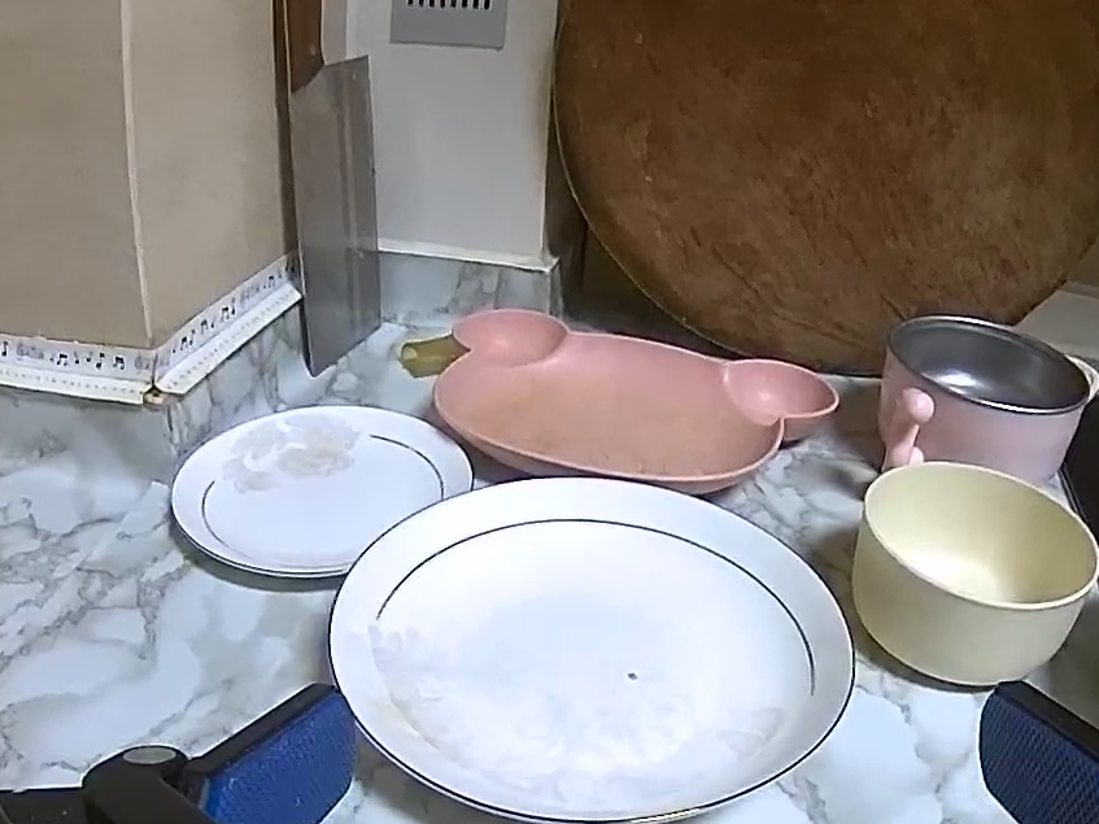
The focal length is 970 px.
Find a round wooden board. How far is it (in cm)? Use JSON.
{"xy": [849, 78], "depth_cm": 58.0}
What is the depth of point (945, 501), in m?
0.480
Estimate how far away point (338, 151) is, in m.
0.589
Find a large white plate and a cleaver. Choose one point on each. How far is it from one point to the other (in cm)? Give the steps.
Large white plate: pixel (561, 652), depth ≈ 40.3 cm
Cleaver: pixel (323, 101), depth ≈ 55.8 cm
Difference across the image ≈ 35.1 cm
Depth difference = 55.8 - 40.3 = 15.5 cm
Distance = √(difference across the image² + depth difference²) = √(35.1² + 15.5²) = 38.4 cm
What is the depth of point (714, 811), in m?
0.348
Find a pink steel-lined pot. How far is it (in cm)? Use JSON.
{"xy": [950, 395], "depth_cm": 51.6}
